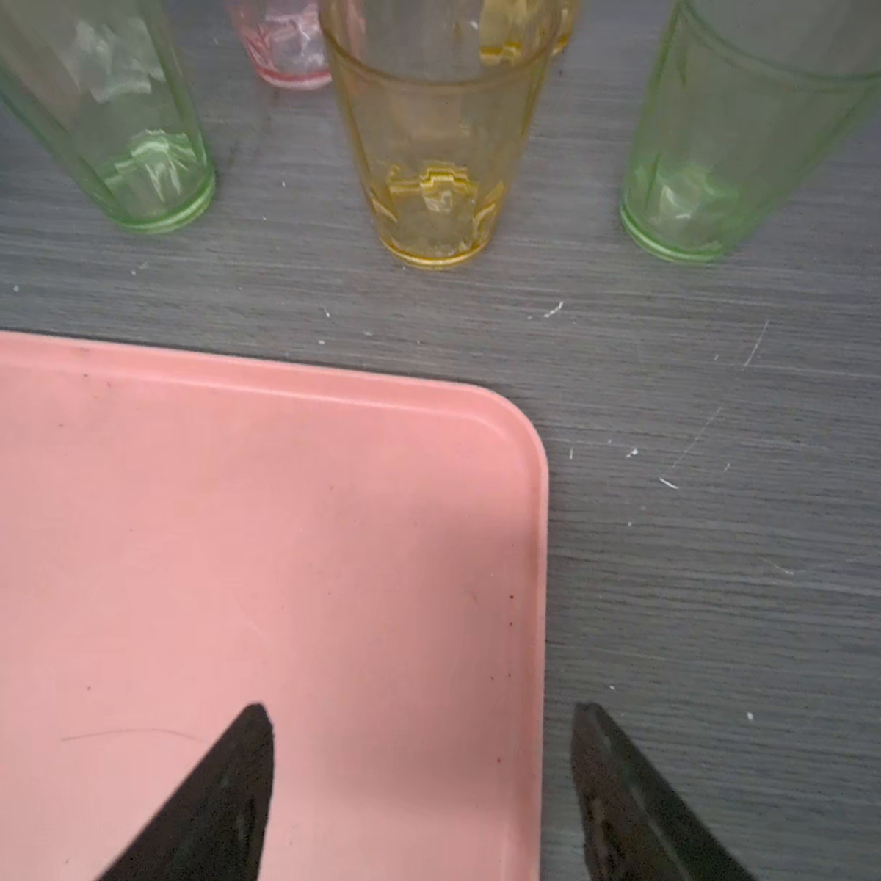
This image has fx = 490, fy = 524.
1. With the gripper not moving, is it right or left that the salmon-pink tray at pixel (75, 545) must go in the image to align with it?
Right.
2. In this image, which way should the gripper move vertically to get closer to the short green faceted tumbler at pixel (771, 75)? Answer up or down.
Up.
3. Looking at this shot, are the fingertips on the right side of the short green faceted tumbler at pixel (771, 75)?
No.
